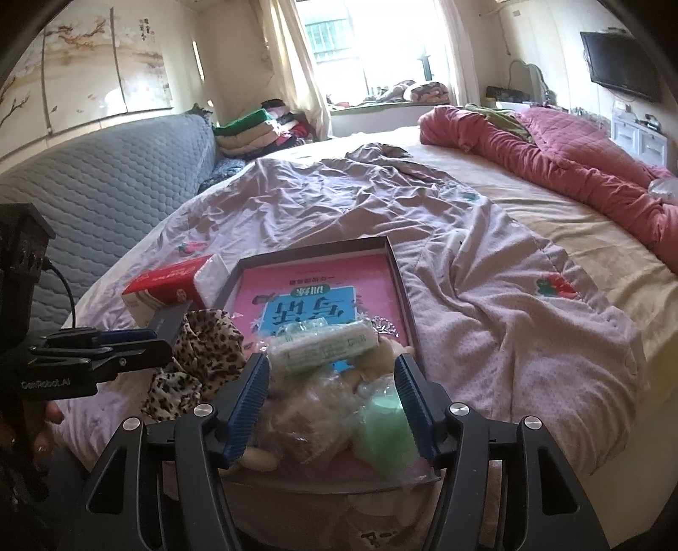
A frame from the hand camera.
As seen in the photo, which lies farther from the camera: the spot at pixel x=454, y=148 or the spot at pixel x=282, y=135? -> spot at pixel x=282, y=135
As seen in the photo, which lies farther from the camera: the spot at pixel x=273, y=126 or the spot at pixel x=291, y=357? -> spot at pixel x=273, y=126
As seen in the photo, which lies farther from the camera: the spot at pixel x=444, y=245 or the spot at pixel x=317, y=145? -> spot at pixel x=317, y=145
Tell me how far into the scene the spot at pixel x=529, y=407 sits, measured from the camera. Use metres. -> 0.158
